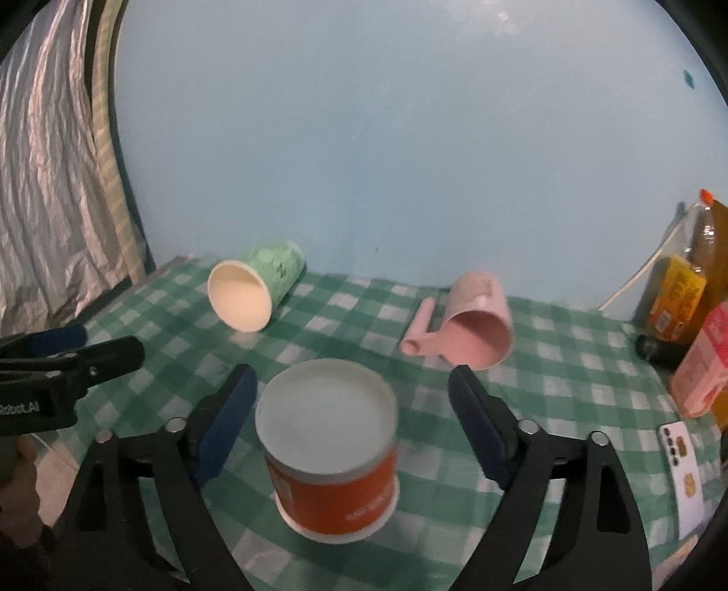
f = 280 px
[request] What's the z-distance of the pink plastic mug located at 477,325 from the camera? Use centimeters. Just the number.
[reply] 30
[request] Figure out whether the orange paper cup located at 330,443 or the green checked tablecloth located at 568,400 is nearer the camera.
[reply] orange paper cup
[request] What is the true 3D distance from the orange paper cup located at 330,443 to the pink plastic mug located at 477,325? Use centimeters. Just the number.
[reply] 25
